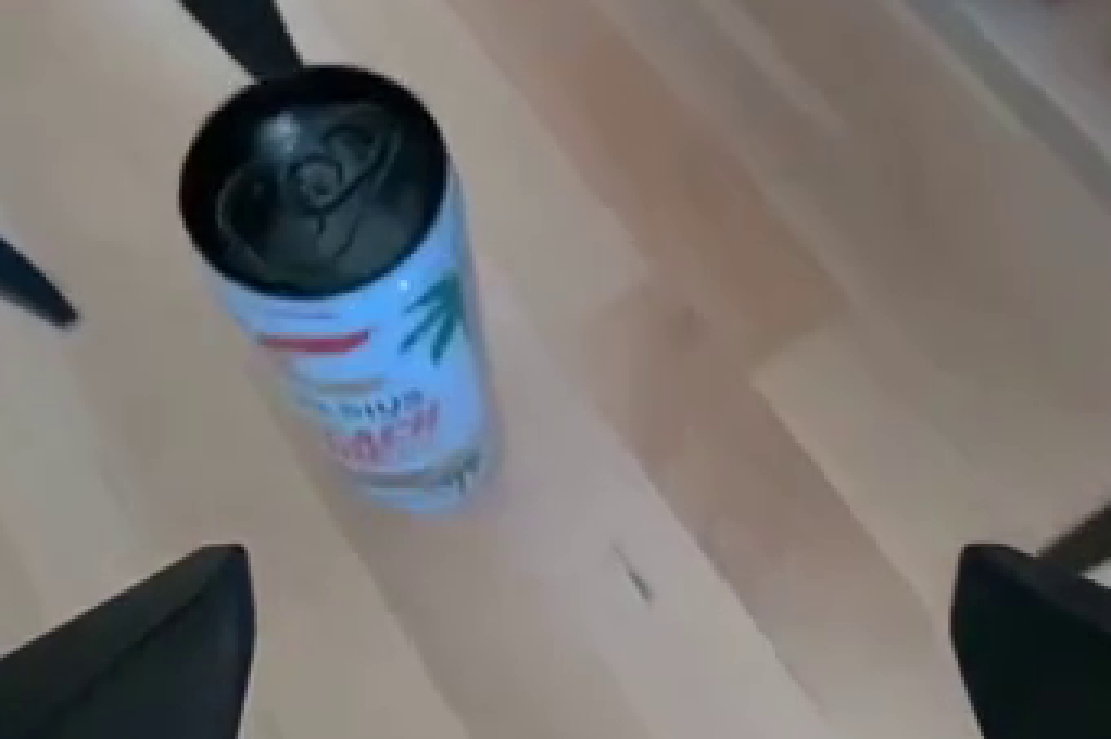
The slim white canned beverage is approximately 4.7 cm in width.
